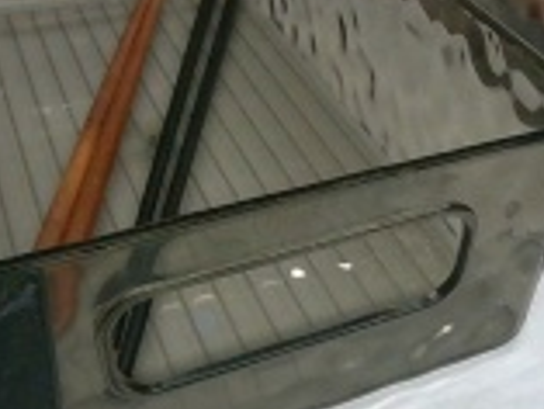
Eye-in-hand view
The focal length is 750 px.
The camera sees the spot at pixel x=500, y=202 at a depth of 169mm.
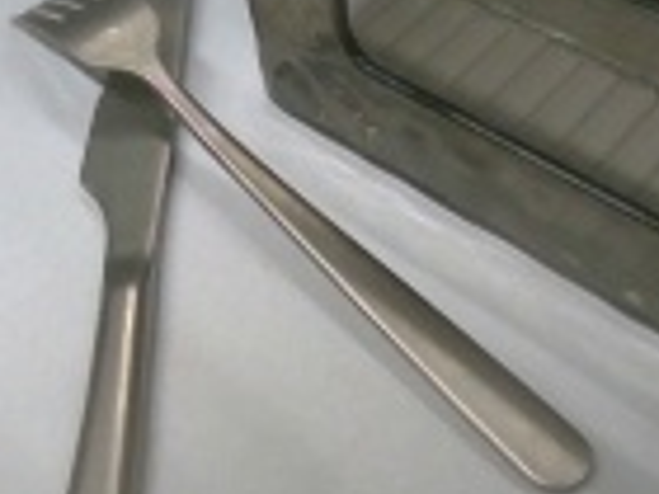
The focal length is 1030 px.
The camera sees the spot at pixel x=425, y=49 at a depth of 252mm.
